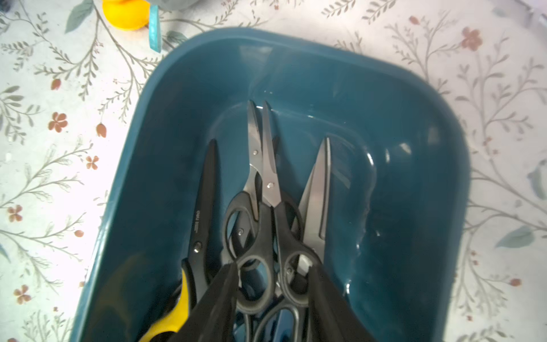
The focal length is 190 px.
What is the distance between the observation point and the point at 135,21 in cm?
16.6

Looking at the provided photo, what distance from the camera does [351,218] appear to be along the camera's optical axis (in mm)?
153

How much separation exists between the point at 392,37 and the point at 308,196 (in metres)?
0.15

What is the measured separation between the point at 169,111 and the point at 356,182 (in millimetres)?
147

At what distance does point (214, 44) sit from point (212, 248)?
0.452ft

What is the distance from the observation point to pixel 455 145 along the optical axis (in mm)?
101

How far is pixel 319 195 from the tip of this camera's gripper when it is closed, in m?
0.07

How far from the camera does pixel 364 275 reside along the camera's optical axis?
0.477ft

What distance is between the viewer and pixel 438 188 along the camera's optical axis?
0.11 meters

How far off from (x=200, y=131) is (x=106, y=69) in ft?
0.35

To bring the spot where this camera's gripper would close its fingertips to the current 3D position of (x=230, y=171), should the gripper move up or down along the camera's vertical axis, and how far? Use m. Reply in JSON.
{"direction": "up", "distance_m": 0.048}

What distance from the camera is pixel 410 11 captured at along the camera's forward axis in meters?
0.17

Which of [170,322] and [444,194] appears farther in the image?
[170,322]

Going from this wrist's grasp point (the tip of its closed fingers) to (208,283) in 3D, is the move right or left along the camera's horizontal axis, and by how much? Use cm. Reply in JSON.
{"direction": "left", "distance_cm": 4.5}

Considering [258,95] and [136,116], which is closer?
[136,116]

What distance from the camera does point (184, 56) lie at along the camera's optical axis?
0.12m

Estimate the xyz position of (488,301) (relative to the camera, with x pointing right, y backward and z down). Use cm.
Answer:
(17.4, -15.2, 10.0)

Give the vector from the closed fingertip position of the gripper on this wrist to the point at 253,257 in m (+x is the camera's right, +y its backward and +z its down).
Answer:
(-0.012, -0.032, 0.005)

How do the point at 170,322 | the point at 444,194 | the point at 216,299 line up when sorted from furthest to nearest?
1. the point at 170,322
2. the point at 444,194
3. the point at 216,299

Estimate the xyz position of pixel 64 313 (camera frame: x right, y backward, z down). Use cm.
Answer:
(-17.8, -16.5, 11.7)

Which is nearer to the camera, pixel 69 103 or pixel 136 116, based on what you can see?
pixel 136 116

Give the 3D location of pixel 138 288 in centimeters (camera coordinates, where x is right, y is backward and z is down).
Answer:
(-9.1, -13.1, 7.7)

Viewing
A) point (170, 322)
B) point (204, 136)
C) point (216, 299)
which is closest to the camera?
point (216, 299)

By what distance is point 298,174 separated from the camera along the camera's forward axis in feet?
0.52

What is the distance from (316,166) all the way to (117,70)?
0.649ft

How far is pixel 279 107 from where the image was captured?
6.42 inches

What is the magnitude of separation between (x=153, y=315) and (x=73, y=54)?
22.5 centimetres
